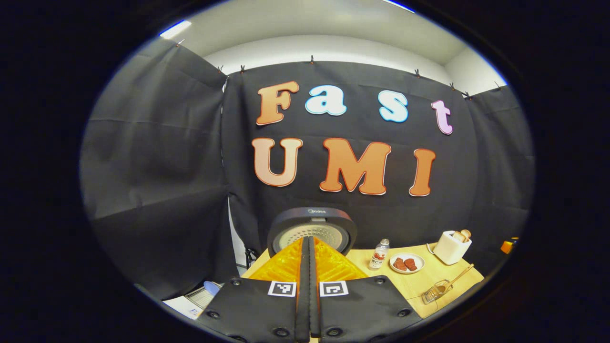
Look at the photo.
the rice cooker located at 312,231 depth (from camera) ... 33 cm
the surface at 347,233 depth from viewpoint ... 34 cm
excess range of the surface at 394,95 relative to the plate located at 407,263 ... 18 cm
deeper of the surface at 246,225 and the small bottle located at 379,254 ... the surface at 246,225
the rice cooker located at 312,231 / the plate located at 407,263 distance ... 63 cm
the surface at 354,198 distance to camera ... 78 cm
